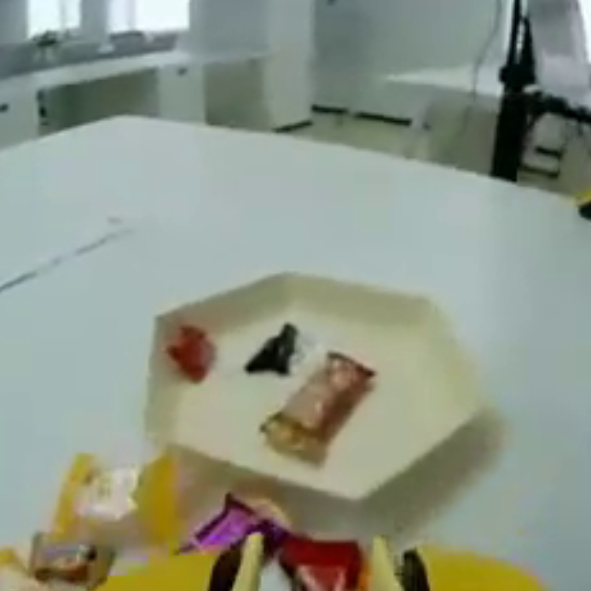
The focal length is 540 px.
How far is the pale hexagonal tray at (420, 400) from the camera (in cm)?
33.4
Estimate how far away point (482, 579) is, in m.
0.09
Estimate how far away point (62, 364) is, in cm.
35.8
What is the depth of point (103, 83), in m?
2.92
